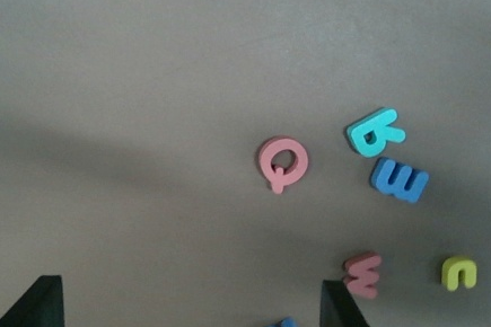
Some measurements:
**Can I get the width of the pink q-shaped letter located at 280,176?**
About 1.3 inches, judging by the image.

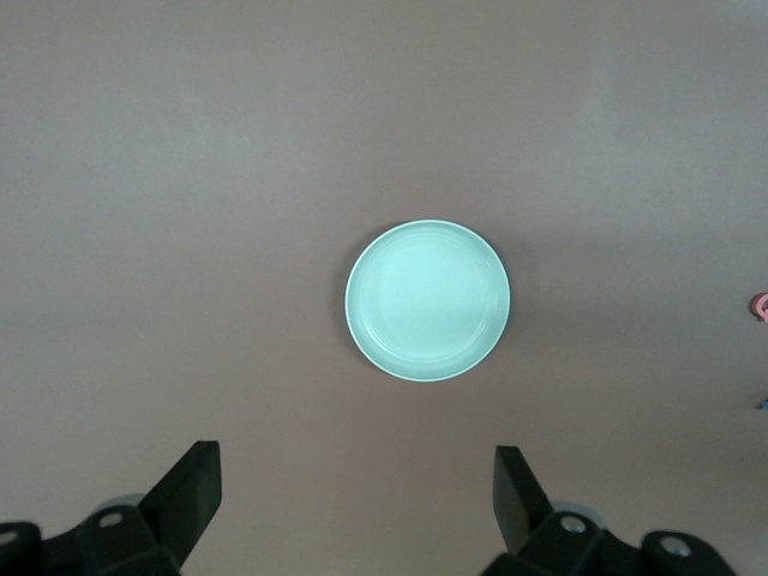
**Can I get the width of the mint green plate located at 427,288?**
About 7.8 inches, judging by the image.

